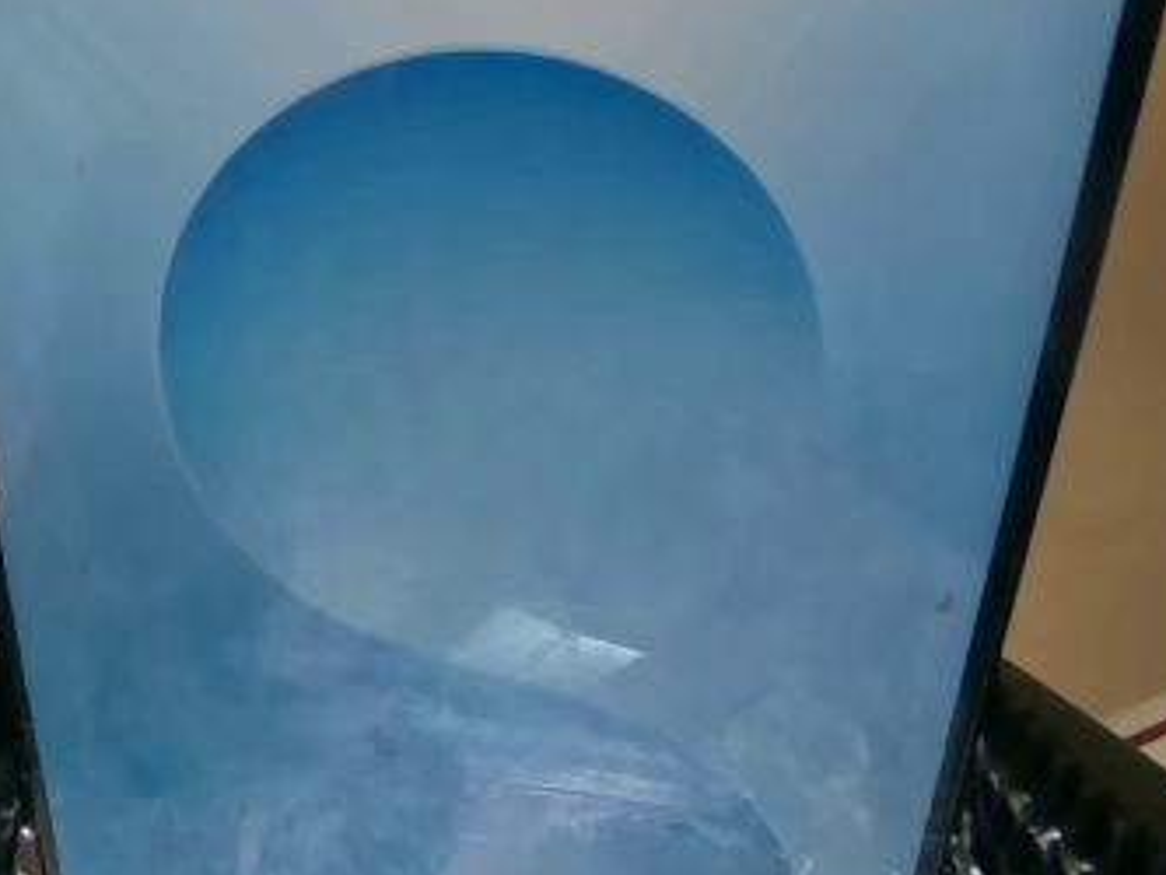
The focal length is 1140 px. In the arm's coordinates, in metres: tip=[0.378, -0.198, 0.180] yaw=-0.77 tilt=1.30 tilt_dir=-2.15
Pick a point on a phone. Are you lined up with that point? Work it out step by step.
Phone: pixel (523, 33)
Spot straight below the gripper: (484, 712)
Gap right in the picture ≈ 0.034 m
Gap up in the picture ≈ 0.021 m
Picture right, in the arm's axes = (cos(yaw), sin(yaw)) = (cos(-0.77), sin(-0.77)) = (0.718, -0.696)
Picture up, in the arm's axes = (-sin(yaw), cos(yaw)) = (0.696, 0.718)
Move = gap right × picture right + gap up × picture up = 0.034 × (0.718, -0.696) + 0.021 × (0.696, 0.718) = (0.039, -0.009) m
Goal = tip + move = (0.378, -0.198) + (0.039, -0.009) = (0.417, -0.207) m
Distance to move = √(0.039² + (-0.009)²) = 0.040 m
Lined up (within 0.02 m)? 0.040 ≥ 0.02, so no
